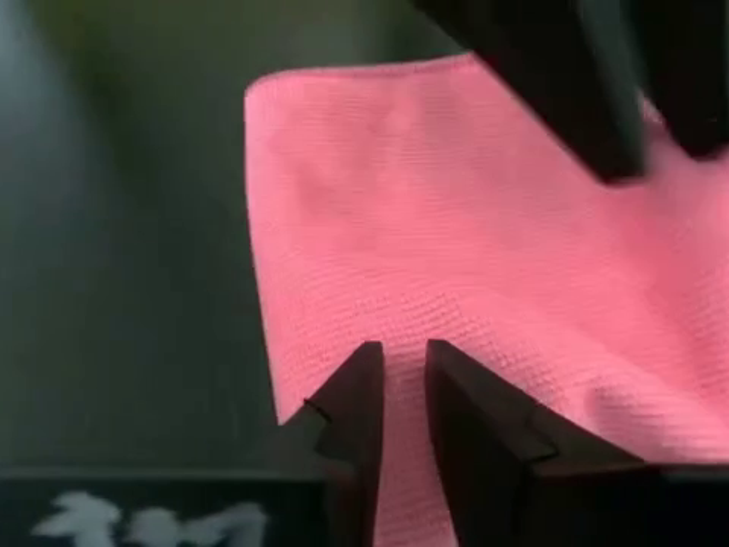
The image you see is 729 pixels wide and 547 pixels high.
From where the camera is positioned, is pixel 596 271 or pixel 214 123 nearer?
pixel 596 271

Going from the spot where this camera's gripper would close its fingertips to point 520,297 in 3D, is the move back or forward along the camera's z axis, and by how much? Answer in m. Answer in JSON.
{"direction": "forward", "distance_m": 0.025}

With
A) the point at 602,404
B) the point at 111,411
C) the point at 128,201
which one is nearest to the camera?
the point at 602,404

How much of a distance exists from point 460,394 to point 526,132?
0.109m

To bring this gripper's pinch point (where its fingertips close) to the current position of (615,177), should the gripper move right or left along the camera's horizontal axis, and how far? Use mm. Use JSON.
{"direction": "right", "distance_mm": 44}

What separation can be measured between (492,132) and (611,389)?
86 mm

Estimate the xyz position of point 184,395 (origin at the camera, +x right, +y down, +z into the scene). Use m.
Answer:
(-0.051, 0.034, 0.138)

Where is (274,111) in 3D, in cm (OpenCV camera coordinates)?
(-3.0, -5.4, 16.5)

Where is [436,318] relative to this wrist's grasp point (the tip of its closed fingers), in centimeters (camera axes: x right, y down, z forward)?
(1.0, -0.8, 1.7)

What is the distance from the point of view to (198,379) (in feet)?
0.459

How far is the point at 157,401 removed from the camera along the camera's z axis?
13.7 centimetres

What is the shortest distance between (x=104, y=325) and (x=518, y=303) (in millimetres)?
121

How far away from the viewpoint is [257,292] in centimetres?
15.2

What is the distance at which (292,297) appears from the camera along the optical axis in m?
0.136

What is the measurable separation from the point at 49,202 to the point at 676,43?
0.191 meters

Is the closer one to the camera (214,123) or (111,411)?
(111,411)

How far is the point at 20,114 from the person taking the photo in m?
0.190

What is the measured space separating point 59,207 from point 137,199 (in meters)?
0.027

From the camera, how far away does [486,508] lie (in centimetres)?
7.0

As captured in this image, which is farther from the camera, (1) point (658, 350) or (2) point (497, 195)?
(2) point (497, 195)

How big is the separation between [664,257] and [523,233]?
0.128ft

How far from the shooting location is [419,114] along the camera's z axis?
0.539 feet

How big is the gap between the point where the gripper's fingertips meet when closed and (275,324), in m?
0.042

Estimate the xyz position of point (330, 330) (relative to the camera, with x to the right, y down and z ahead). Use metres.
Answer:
(-0.009, 0.015, 0.128)

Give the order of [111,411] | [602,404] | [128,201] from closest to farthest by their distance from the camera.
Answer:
[602,404], [111,411], [128,201]

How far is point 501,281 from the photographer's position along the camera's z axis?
0.137 meters

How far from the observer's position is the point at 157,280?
15.5 cm
